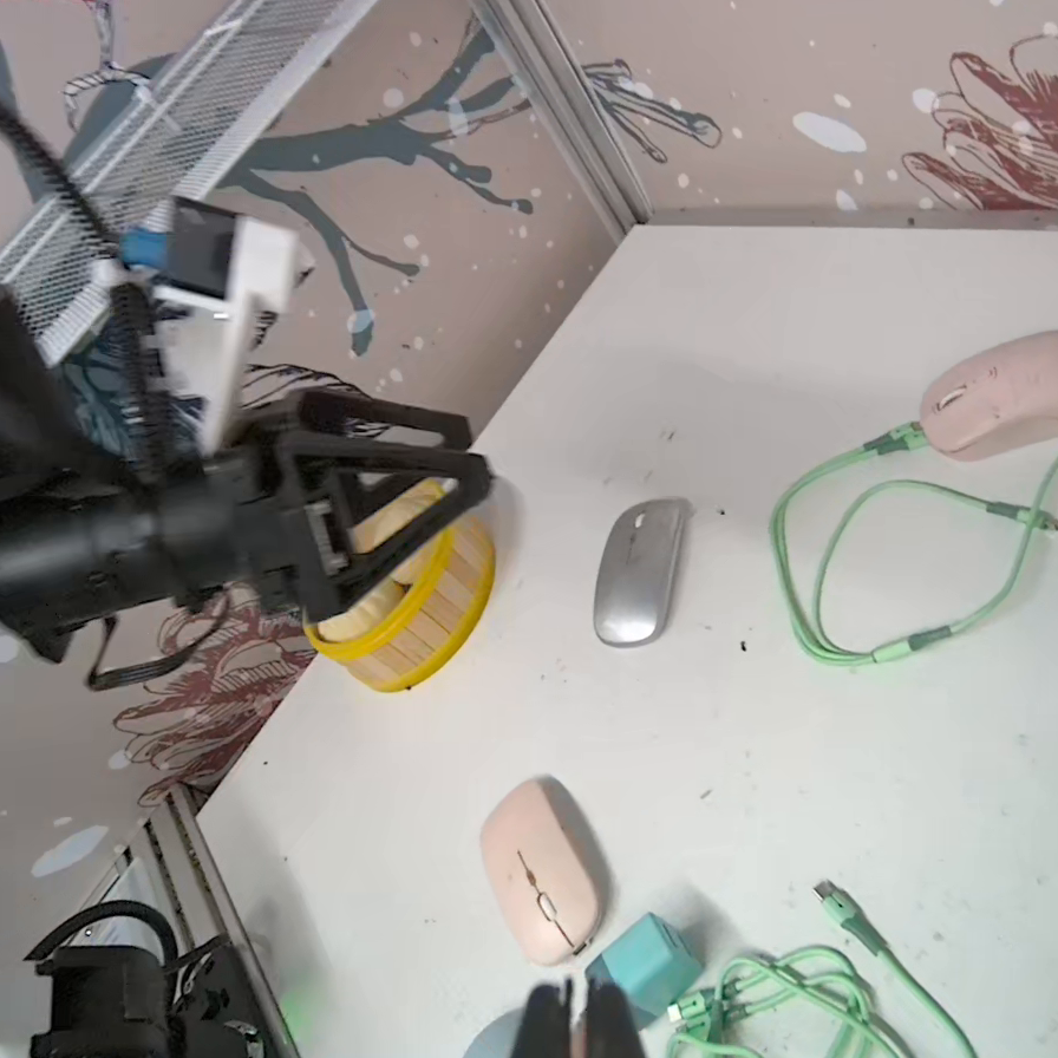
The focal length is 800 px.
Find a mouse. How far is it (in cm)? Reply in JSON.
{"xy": [1043, 386], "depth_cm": 43.6}
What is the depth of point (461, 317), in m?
0.821
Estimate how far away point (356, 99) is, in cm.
70.2
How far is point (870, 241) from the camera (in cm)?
62.1
